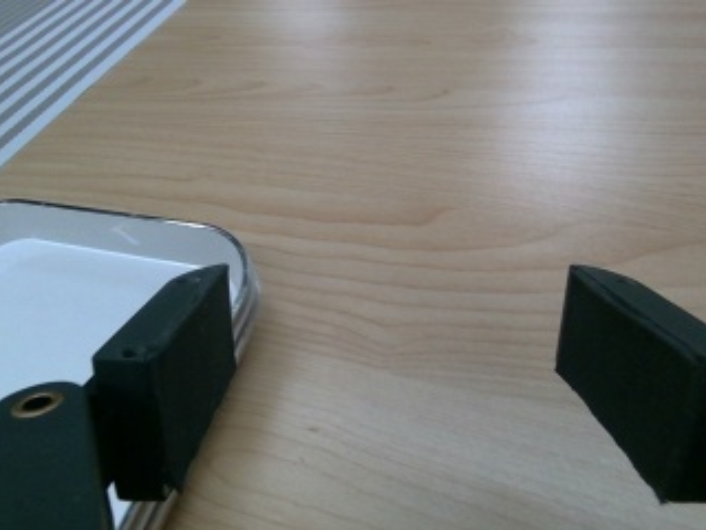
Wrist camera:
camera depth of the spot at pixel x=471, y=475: 14.6 centimeters
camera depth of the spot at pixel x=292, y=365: 17.8 centimeters
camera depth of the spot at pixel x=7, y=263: 22.3 centimeters
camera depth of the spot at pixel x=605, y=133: 23.7 centimeters
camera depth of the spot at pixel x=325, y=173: 24.5 centimeters
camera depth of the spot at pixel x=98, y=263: 21.7 centimeters
